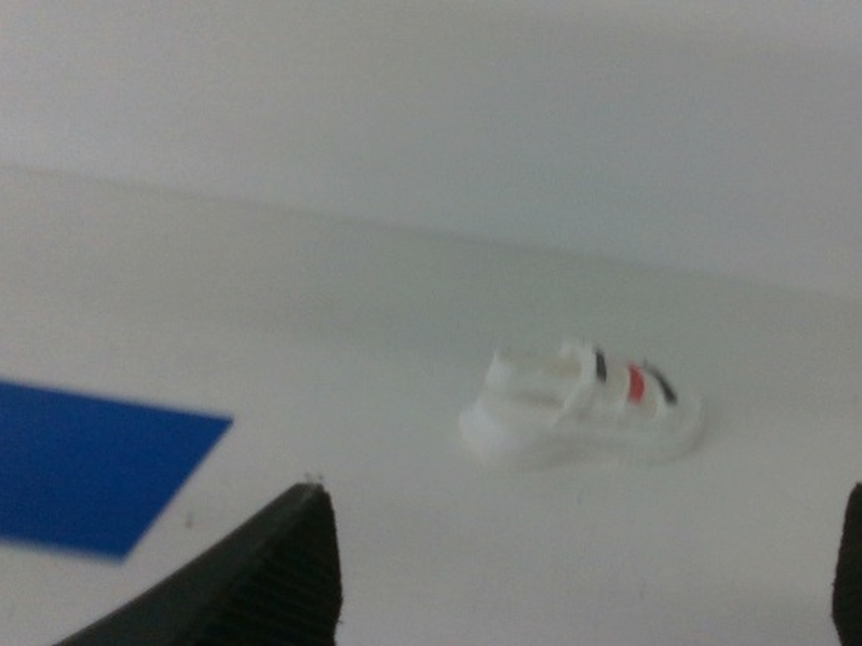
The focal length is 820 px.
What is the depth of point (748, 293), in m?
0.628
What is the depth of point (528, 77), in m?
0.593
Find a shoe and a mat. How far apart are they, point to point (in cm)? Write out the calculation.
Shoe: pixel (577, 409), depth: about 41.8 cm
Mat: pixel (75, 461), depth: about 36.8 cm
Offset across the image: about 22.7 cm
Depth offset = 41.8 - 36.8 = 5.0 cm
Straight-line distance = sqrt(offset across the image^2 + depth offset^2) = sqrt(22.7^2 + 5.0^2) = 23.2 cm
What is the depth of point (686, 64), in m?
0.581
